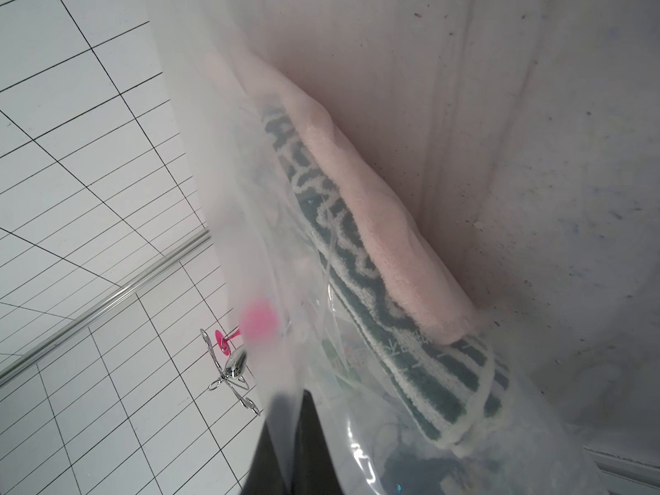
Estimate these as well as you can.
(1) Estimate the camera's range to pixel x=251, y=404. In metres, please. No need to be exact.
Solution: Somewhere near 0.75 metres.
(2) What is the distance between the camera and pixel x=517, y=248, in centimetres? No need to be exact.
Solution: Somewhere near 20 centimetres.
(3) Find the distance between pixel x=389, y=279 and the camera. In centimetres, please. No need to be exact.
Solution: Roughly 18 centimetres from the viewpoint.
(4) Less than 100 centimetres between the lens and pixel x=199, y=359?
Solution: Yes.
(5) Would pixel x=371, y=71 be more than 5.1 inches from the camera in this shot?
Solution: Yes.
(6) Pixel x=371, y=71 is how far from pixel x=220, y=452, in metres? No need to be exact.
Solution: About 0.87 metres, straight-line.
